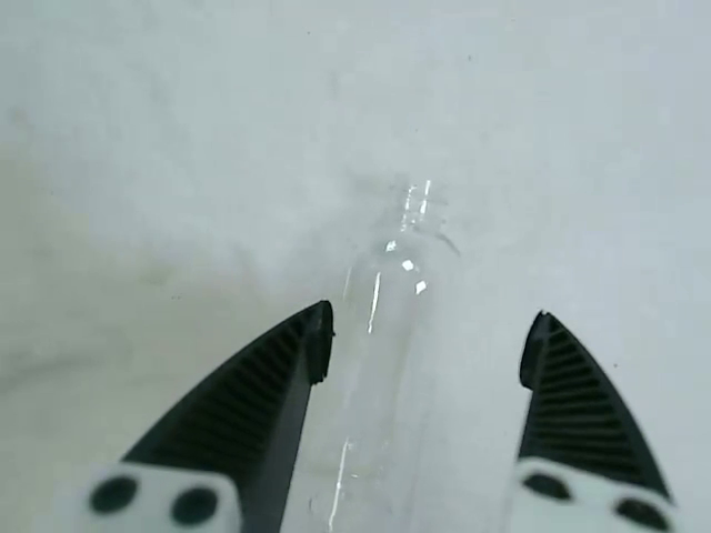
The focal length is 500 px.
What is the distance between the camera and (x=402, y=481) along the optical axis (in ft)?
0.59

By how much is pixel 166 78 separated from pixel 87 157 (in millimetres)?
38

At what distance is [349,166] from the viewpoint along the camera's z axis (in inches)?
7.00

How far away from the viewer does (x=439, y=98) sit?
17.9 centimetres

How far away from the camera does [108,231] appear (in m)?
0.17

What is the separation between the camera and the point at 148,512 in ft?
0.23

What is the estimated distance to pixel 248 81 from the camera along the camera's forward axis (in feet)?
0.57

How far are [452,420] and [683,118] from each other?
0.456 feet

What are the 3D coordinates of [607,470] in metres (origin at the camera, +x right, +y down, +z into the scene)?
(0.039, 0.033, 0.081)

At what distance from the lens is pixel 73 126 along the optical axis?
0.17 meters

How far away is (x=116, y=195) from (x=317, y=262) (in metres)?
0.07

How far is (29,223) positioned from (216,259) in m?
0.07

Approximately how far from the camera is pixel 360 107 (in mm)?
177

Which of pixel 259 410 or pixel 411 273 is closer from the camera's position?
pixel 259 410

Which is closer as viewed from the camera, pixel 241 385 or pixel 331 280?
pixel 241 385

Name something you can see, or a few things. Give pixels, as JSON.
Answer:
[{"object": "uncapped clear bottle", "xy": [389, 301]}]

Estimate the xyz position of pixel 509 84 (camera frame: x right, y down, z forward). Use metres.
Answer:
(0.052, -0.065, 0.180)
